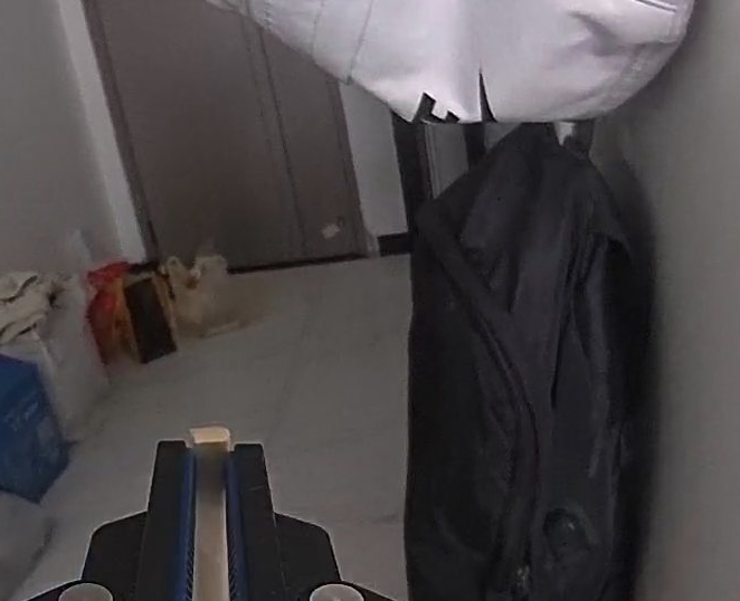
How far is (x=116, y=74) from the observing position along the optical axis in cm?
231.5

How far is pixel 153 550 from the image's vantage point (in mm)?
86

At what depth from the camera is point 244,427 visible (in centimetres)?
155.5

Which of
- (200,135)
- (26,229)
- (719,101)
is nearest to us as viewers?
(719,101)

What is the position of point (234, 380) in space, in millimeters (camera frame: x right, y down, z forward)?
(-350, 209, 1763)

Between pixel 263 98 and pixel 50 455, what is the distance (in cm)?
146.3

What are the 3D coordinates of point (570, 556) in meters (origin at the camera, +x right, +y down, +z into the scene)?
(0.128, 0.153, 0.389)

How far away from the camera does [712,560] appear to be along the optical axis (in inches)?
11.47

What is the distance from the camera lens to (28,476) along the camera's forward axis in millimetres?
1299

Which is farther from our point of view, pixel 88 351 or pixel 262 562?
pixel 88 351

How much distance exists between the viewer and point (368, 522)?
1207mm

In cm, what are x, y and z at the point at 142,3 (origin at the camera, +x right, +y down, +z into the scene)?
(-77.3, -106.8, 220.5)

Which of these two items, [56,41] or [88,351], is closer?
[88,351]

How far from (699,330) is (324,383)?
1427 millimetres

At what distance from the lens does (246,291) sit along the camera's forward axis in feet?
7.675

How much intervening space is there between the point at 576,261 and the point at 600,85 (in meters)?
0.103

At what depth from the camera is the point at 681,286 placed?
33.1 cm

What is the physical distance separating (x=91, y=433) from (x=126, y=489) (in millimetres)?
285

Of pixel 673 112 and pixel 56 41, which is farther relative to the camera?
pixel 56 41

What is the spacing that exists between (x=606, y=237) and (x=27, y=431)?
1307mm

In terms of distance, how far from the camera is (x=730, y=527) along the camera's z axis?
27.3cm

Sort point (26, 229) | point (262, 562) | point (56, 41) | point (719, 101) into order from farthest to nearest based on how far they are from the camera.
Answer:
point (56, 41) > point (26, 229) > point (719, 101) > point (262, 562)

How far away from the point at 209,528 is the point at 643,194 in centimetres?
32.6
